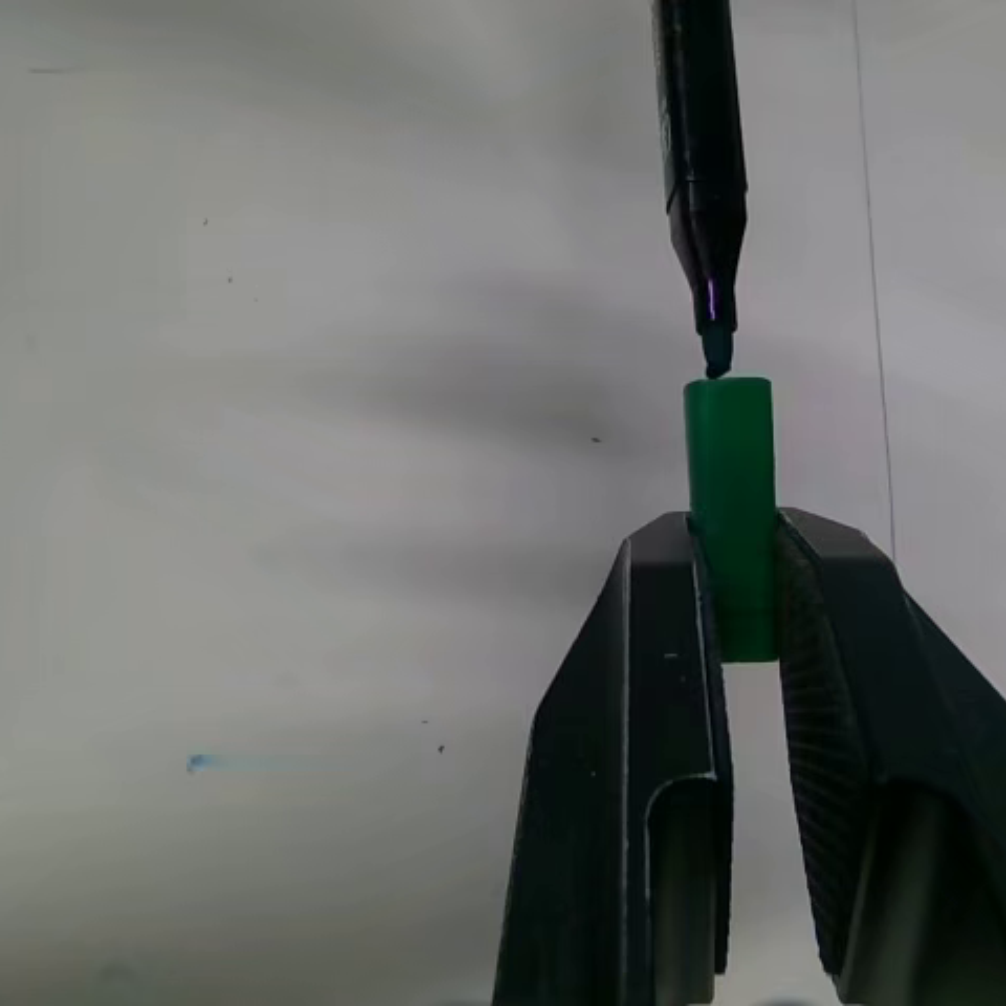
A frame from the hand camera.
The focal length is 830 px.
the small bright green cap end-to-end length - 3.3 centimetres
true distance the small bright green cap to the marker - 4.9 centimetres
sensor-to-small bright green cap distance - 9.6 centimetres
